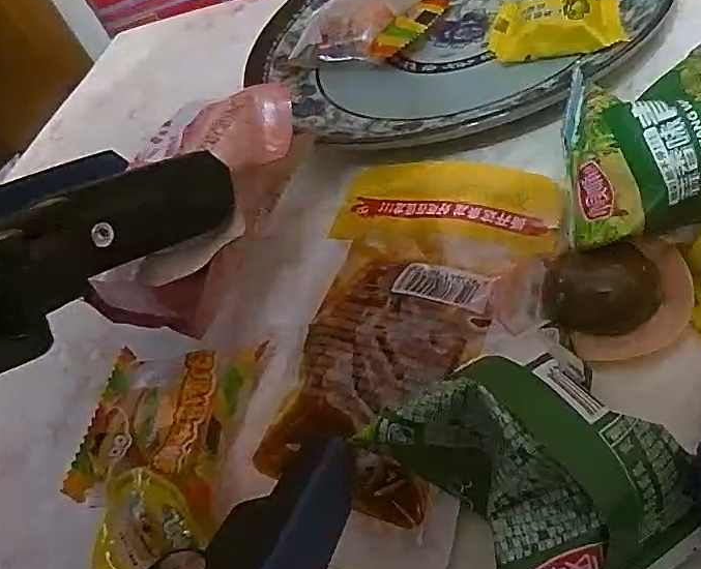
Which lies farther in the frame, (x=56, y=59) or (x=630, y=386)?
(x=56, y=59)

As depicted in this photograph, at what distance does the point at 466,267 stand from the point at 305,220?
0.067m

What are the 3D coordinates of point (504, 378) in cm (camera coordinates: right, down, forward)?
(2.7, 1.7, 10.8)

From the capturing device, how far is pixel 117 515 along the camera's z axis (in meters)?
0.150

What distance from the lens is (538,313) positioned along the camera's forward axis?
151 millimetres

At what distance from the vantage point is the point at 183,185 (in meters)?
0.139

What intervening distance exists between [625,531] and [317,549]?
0.051 m

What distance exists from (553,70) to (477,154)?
42 mm

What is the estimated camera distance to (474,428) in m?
0.109

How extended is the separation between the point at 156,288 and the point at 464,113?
11.1 cm

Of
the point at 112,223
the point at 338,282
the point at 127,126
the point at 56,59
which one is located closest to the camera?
the point at 112,223

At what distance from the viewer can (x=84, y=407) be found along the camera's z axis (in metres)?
0.210

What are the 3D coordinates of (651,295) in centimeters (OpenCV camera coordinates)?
(6.9, 0.3, 13.4)

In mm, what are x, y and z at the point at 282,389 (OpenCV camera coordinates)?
(-19, 28, 171)

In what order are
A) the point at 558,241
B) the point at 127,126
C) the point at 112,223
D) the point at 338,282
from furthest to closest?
the point at 127,126, the point at 338,282, the point at 558,241, the point at 112,223

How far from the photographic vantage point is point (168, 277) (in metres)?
0.156

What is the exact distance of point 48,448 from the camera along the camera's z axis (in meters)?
0.208

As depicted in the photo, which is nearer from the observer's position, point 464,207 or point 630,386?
point 630,386

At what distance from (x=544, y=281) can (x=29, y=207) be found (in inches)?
4.71

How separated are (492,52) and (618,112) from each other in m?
0.096

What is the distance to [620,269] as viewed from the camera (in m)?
0.135

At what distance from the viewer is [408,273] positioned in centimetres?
16.8

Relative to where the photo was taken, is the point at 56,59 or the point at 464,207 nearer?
the point at 464,207
